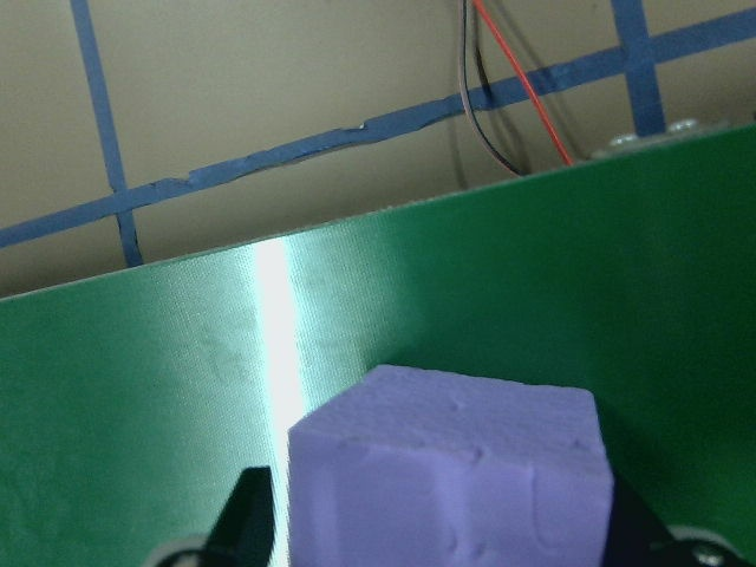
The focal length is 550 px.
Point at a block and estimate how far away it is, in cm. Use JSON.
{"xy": [454, 473], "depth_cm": 10.9}
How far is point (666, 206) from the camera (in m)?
0.139
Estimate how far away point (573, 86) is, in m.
0.206
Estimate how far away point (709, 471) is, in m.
0.141
